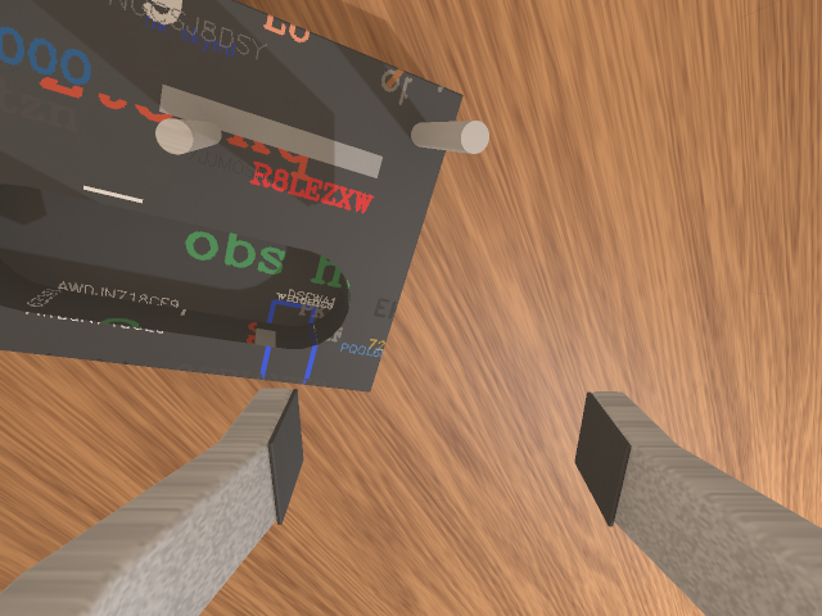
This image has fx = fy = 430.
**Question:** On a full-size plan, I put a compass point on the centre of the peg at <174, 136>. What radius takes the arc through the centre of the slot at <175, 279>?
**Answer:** about 2 in

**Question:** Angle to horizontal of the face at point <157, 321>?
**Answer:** about 90 degrees

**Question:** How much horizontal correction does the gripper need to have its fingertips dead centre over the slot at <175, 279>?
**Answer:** about 3 in

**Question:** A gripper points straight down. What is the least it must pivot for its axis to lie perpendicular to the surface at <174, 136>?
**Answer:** about 0 degrees

